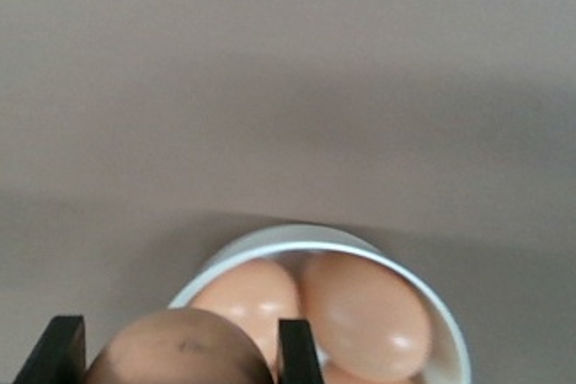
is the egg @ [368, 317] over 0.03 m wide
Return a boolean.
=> True
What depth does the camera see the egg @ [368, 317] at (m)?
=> About 0.236 m.
